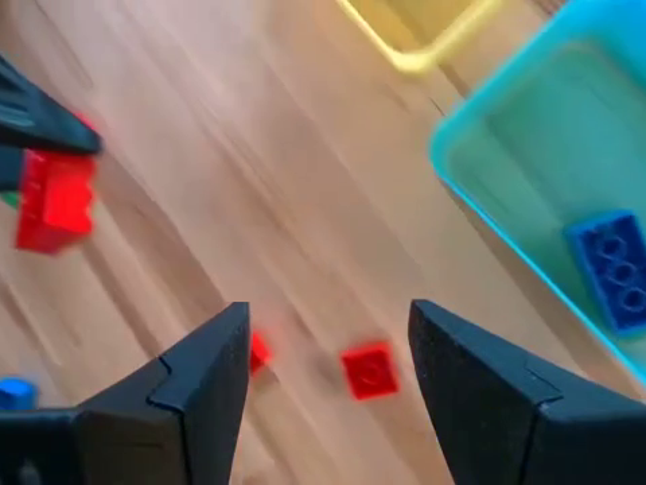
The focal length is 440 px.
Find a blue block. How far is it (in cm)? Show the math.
Location: (623, 270)
Endpoints: (596, 218), (643, 327)
Apparent size = √((643 − 596)² + (327 − 218)²) = 119 px
True size ≈ 6.9 cm
Depth = focal length × true size ÷ apparent size = 440 × 6.9 ÷ 119 = 25.5 cm
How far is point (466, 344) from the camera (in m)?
0.079
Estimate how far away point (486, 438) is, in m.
0.072
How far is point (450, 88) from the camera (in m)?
0.288
